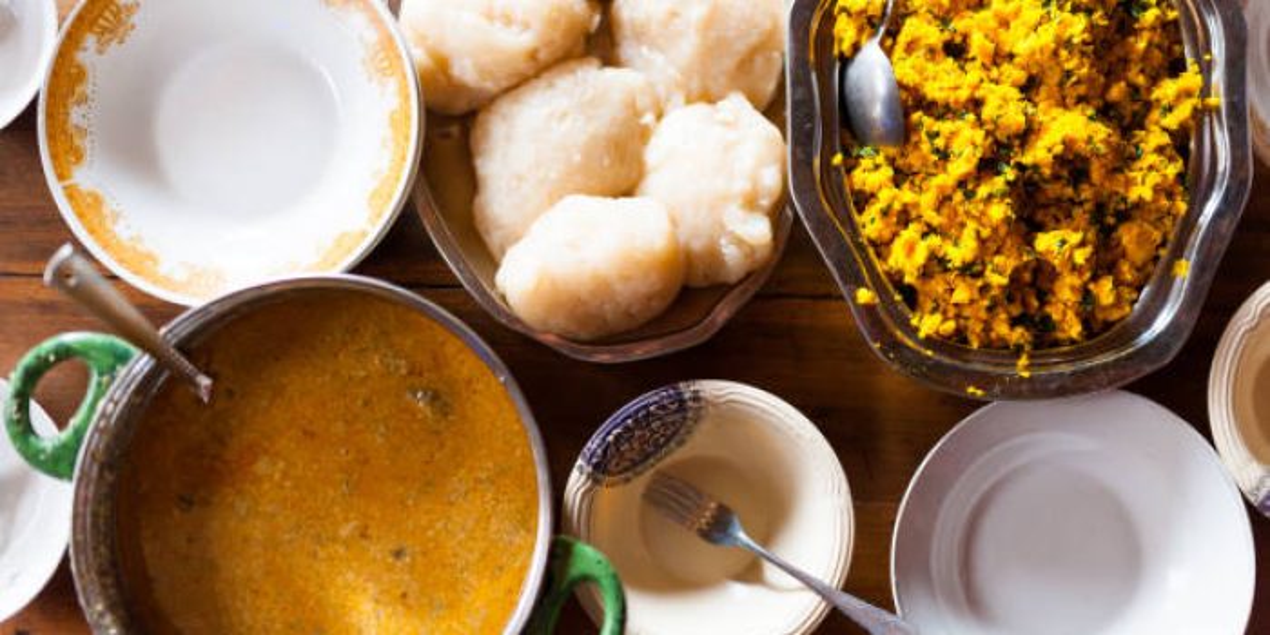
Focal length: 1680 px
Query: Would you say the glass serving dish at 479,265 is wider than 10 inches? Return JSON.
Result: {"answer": false}
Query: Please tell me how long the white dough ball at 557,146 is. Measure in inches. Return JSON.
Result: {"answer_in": 4.9}
